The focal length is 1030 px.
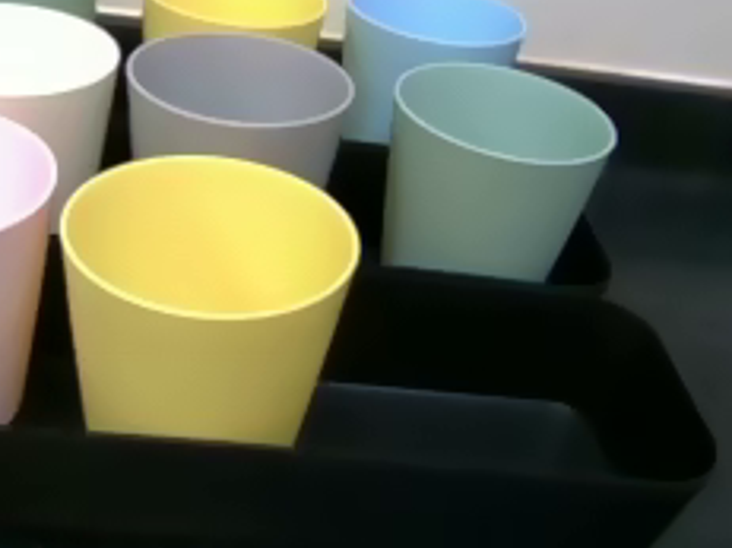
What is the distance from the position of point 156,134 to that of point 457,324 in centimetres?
12.1

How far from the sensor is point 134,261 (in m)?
0.305

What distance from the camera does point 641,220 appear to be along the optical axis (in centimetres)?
52.6

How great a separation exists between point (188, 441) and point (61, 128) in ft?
0.434

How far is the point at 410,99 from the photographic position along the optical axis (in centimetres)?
40.7

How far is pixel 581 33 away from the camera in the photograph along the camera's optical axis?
51.9 cm

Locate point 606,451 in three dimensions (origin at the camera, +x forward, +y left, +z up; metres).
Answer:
(0.354, -0.080, -0.060)

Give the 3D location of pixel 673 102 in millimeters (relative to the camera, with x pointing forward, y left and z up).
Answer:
(533, -153, 86)

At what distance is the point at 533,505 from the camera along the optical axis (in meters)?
0.290

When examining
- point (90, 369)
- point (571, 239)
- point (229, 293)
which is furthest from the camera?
point (571, 239)

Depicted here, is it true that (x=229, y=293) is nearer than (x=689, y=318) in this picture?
Yes

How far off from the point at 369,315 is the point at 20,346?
116 mm

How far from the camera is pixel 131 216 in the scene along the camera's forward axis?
30.0 cm

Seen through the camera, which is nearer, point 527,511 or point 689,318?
point 527,511

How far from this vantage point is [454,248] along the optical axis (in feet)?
1.225

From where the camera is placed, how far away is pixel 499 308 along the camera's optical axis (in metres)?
0.352

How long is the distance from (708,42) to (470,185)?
0.763 feet
